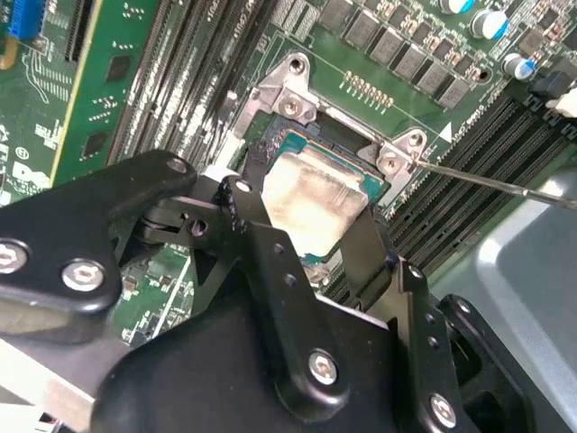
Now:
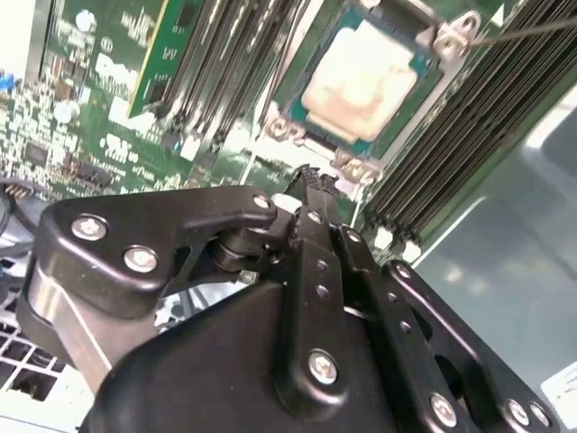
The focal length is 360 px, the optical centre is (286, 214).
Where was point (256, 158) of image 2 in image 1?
hidden
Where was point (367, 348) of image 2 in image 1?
on the gripper
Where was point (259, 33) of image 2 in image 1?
[186, 147]
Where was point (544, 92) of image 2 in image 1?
[498, 204]
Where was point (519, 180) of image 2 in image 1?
[472, 293]
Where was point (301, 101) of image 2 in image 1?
hidden
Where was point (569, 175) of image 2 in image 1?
[518, 304]
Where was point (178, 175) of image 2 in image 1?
hidden
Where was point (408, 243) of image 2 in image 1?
hidden
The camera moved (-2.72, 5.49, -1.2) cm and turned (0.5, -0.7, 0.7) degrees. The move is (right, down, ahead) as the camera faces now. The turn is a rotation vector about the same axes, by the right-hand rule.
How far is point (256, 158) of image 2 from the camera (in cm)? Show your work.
In image 1: hidden, so can't triangulate
Estimated depth ≈ 19.3 cm
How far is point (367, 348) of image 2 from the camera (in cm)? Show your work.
In image 1: it moves with the camera, so can't triangulate
Estimated depth ≈ 8.2 cm
